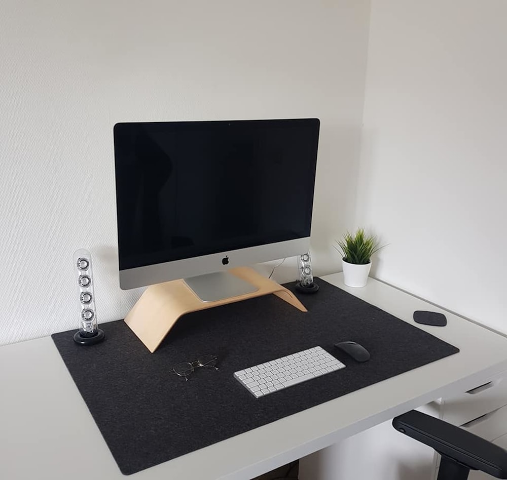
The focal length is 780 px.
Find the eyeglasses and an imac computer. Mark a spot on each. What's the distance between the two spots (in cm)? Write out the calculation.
Eyeglasses: pixel (194, 365), depth ≈ 206.4 cm
Imac computer: pixel (211, 199), depth ≈ 217.8 cm
Offset across the image ≈ 44.6 cm
Depth offset = 217.8 - 206.4 = 11.4 cm
Total distance = √(offset across the image² + depth offset²) = √(44.6² + 11.4²) = 46.0 cm
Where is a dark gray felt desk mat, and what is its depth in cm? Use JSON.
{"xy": [217, 398], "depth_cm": 192.4}
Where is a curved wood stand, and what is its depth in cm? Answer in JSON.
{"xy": [187, 302], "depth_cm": 218.6}
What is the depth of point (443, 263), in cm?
247.1
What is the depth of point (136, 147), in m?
2.009
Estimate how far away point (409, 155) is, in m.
2.550
